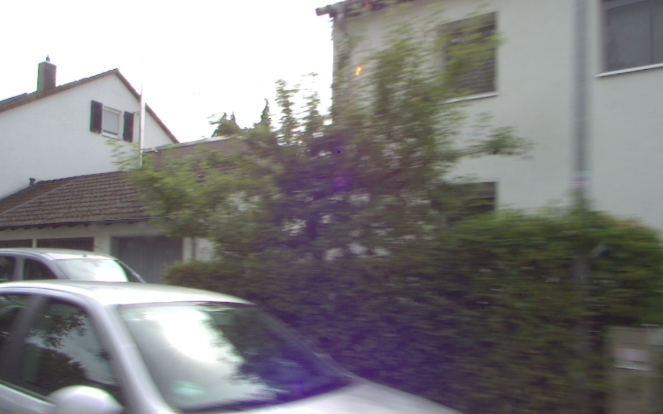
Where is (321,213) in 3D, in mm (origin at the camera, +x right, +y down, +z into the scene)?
(-116, 67, 5910)

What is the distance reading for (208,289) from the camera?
6.05 m

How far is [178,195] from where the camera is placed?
6.18 metres

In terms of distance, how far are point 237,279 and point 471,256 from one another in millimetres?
2636

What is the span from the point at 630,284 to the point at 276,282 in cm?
326

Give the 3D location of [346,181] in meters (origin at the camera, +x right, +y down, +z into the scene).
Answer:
(0.17, -0.26, 5.90)

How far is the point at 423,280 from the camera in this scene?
15.8 ft

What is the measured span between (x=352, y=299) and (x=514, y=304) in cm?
151

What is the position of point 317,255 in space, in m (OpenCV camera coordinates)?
(-0.15, 0.51, 5.65)

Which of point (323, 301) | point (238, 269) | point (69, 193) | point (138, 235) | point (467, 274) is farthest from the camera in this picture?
point (69, 193)

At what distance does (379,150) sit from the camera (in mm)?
6028

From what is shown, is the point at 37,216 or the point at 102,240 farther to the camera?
the point at 37,216

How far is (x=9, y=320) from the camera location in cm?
324

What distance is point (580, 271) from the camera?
4185mm

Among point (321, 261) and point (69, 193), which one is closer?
point (321, 261)

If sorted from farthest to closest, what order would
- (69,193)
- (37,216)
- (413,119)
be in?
(69,193) → (37,216) → (413,119)

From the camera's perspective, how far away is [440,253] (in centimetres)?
476

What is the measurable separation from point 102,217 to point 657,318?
35.1 ft

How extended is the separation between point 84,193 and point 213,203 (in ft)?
32.0

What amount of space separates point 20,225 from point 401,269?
1163cm

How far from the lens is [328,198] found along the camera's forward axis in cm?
621

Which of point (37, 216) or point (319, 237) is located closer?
point (319, 237)

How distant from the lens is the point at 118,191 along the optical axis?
13.8 metres
